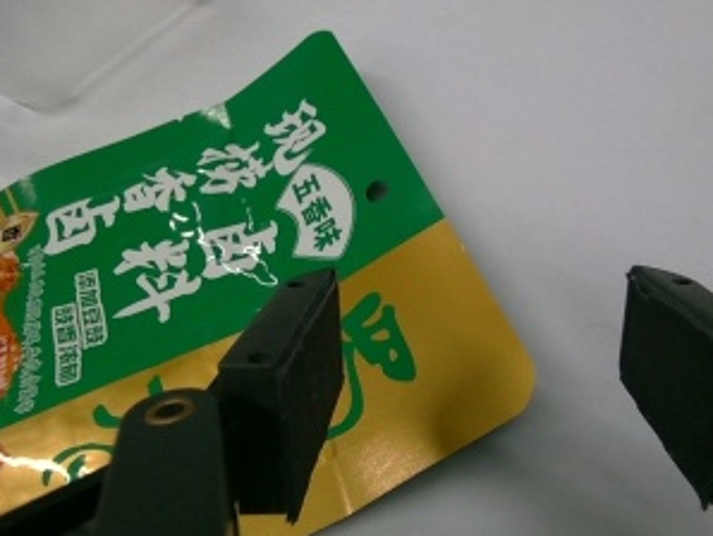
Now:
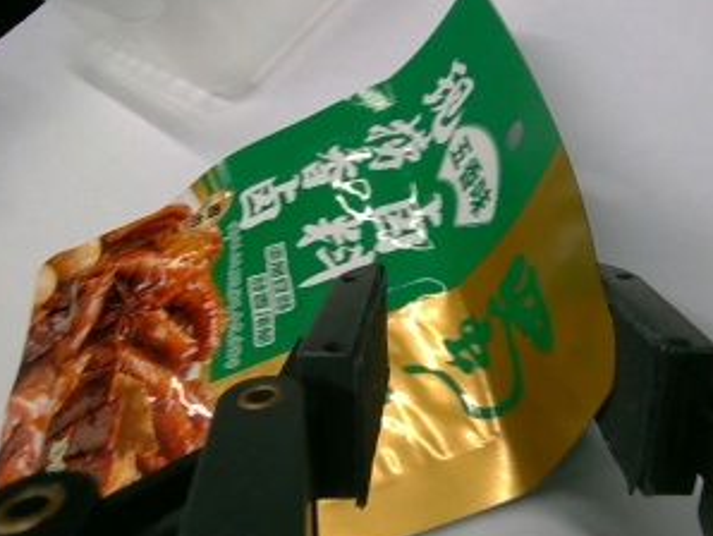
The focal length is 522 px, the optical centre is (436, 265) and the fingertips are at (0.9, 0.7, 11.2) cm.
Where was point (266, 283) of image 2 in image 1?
[74, 314]
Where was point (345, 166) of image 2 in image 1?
[174, 189]
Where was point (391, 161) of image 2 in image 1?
[223, 185]
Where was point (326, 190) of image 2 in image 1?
[151, 213]
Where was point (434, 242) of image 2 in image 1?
[270, 271]
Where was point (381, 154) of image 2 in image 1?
[213, 178]
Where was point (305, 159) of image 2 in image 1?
[128, 179]
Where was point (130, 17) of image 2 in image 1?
out of view
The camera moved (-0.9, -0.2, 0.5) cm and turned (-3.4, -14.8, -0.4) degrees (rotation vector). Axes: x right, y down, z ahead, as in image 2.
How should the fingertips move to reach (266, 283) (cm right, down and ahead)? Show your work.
Match in image 1: (74, 314)
Lens distortion: small, but there's too little parallax to triangulate reliably
Estimated depth ≈ 17.2 cm
Right of the camera = (x - centre x) · depth / focal length = (266 - 436) · 17.2 / 522 = -5.6 cm
Down from the camera = (y - centre y) · depth / focal length = (283 - 265) · 17.2 / 522 = 0.6 cm
From the fingertips = (right, down, depth) - fingertips = (-5.6, 0.6, 17.2) - (0.9, 0.7, 11.2) = (-6.5, -0.1, 6.0) cm
Between the fingers? no
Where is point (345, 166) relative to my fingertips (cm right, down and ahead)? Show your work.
Match in image 1: (174, 189)
Lens distortion: small, but there's too little parallax to triangulate reliably
Estimated depth ≈ 18.9 cm
Right of the camera = (x - centre x) · depth / focal length = (345 - 436) · 18.9 / 522 = -3.3 cm
Down from the camera = (y - centre y) · depth / focal length = (166 - 265) · 18.9 / 522 = -3.6 cm
From the fingertips = (right, down, depth) - fingertips = (-3.3, -3.6, 18.9) - (0.9, 0.7, 11.2) = (-4.2, -4.3, 7.7) cm
Between the fingers? no
